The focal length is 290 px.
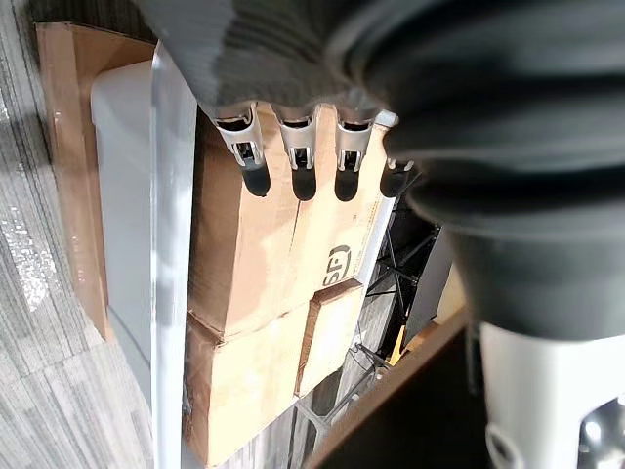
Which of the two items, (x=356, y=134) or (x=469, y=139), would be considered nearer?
(x=469, y=139)

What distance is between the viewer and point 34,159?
51.7 cm

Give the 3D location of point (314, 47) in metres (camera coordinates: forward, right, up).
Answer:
(0.062, -0.002, 0.042)

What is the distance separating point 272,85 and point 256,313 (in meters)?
0.297

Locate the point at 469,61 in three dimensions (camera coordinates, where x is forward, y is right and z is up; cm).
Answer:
(4.5, 2.2, 2.8)

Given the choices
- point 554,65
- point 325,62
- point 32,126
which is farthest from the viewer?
point 32,126

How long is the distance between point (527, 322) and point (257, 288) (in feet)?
0.971

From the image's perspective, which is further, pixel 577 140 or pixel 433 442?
pixel 433 442

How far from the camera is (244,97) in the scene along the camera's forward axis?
8.8cm

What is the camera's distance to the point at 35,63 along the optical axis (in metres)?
0.467

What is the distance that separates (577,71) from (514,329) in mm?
43

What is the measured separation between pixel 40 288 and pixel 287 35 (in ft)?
2.647

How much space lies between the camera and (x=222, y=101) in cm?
9.1

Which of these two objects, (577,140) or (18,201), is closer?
(577,140)

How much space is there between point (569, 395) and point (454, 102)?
0.057 meters

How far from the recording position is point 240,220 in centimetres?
26.3

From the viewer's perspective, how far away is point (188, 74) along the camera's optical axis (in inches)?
3.17

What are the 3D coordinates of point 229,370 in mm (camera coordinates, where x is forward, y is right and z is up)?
(354, -114, -151)

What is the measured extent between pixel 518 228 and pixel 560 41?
0.026 metres

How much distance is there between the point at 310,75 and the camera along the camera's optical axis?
7.4 centimetres

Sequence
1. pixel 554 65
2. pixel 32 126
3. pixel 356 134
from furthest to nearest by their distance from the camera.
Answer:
pixel 32 126 → pixel 356 134 → pixel 554 65

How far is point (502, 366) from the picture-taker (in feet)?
0.196

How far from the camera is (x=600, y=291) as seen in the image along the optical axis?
0.046 m
